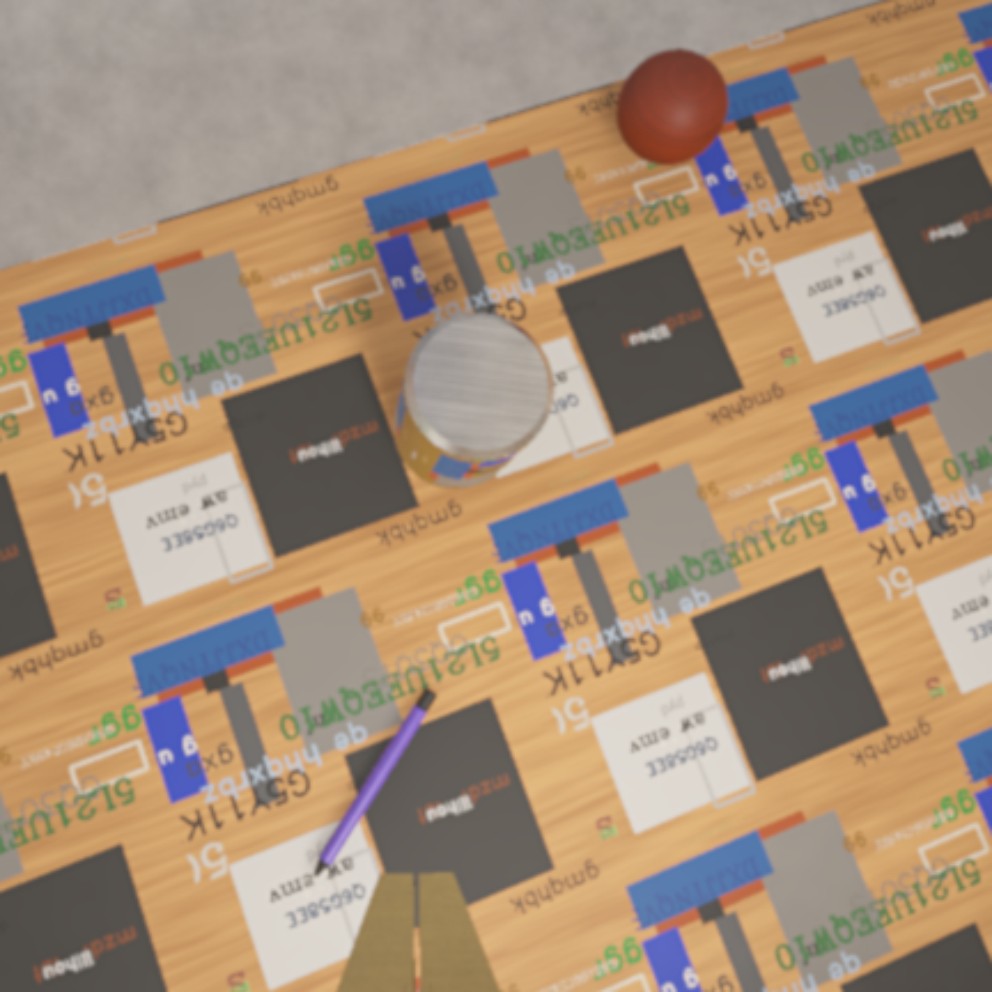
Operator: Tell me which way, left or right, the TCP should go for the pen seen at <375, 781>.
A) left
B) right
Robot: A
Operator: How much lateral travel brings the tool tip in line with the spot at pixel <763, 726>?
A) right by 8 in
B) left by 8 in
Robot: A
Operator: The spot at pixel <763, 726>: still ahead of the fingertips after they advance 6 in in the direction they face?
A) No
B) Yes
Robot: B
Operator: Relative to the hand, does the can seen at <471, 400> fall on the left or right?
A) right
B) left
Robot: A
